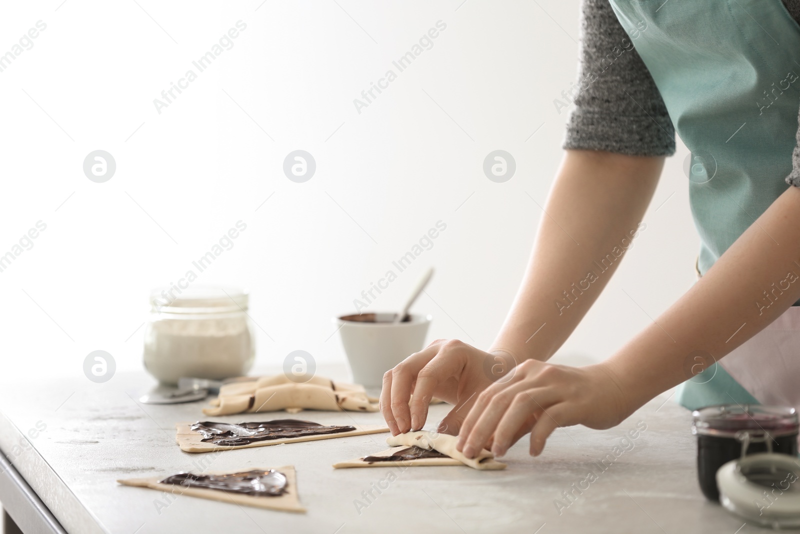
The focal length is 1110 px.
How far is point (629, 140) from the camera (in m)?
1.003
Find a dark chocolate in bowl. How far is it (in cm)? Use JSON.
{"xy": [370, 319], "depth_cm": 114.5}
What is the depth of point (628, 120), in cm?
100.5
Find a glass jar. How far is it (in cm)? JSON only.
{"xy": [198, 334], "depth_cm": 109.1}
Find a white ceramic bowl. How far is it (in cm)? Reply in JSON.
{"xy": [379, 343], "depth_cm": 109.7}
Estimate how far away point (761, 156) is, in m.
0.909
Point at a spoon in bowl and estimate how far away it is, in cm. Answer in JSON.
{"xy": [414, 296], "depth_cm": 113.6}
